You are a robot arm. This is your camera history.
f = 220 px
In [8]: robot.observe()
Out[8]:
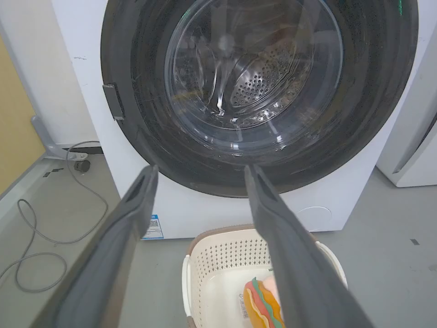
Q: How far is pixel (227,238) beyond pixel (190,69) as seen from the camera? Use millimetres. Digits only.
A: 147
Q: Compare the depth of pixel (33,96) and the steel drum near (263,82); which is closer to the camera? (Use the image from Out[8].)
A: steel drum near (263,82)
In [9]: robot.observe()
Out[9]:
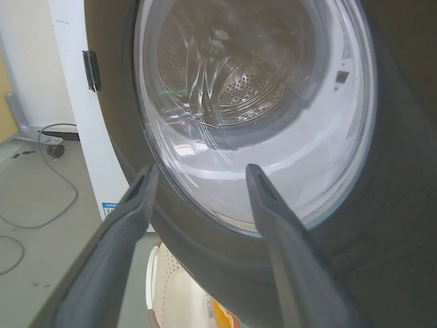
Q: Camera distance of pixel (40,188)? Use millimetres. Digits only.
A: 752
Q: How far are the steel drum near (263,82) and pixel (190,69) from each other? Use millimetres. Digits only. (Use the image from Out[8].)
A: 143
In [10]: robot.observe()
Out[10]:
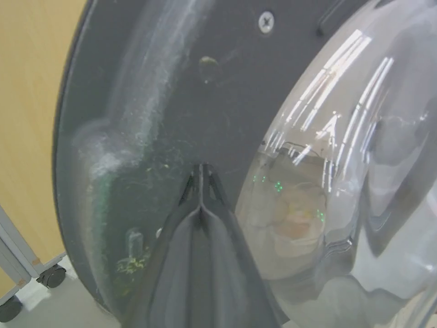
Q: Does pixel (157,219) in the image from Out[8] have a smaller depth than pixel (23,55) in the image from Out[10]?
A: Nope.
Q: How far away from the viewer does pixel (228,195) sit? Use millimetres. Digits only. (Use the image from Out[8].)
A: 490
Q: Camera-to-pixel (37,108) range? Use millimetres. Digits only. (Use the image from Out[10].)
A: 416
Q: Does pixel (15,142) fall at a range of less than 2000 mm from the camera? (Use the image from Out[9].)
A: Yep.
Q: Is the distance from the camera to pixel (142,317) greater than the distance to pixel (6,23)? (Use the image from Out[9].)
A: Nope.
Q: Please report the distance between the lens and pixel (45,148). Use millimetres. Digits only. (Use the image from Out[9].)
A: 934
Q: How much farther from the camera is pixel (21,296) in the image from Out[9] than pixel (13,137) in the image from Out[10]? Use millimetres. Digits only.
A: 72
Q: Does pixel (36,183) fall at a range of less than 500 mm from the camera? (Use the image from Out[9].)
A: Nope.
